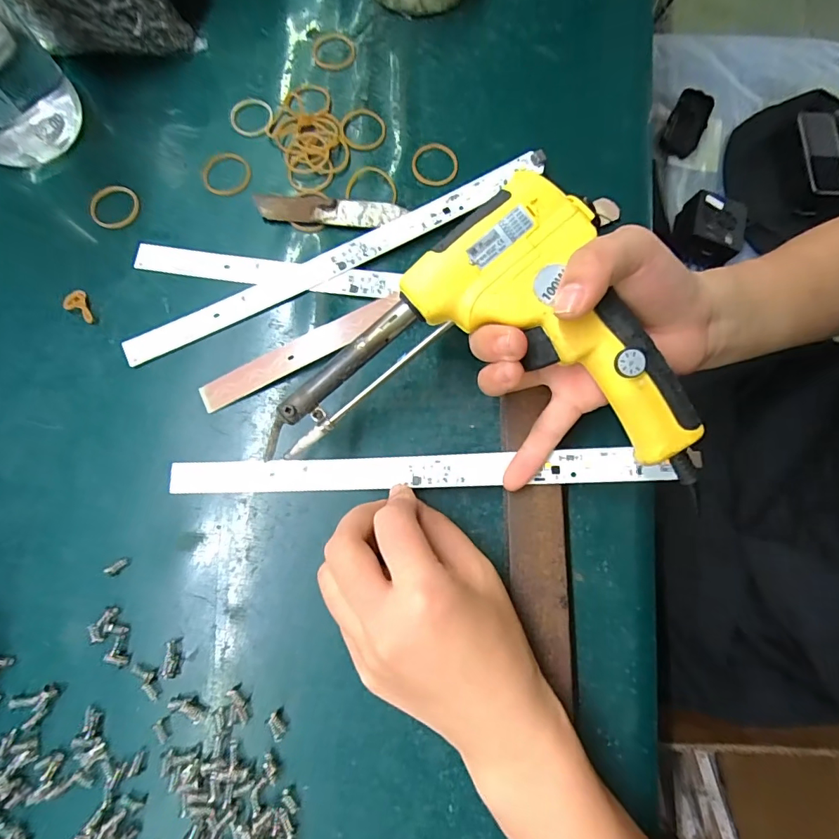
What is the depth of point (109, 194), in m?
0.308
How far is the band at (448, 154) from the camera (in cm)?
31.3
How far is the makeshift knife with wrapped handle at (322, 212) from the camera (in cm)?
30.3
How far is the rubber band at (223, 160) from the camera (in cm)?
31.2
